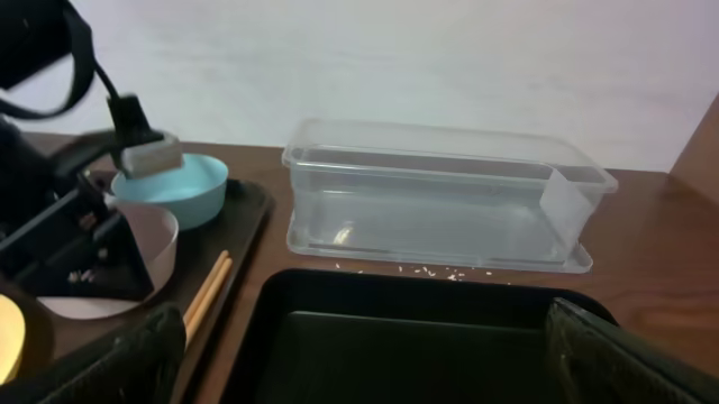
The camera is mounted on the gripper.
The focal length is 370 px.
**Which side of the frame should the arm head for if it wants to avoid the light blue bowl at pixel (x=196, y=183): left or right?**
Right.

**What sign is the light blue bowl at pixel (x=196, y=183)'s horizontal offset from centre if leftward counts as positive, positive or negative?**
Positive.

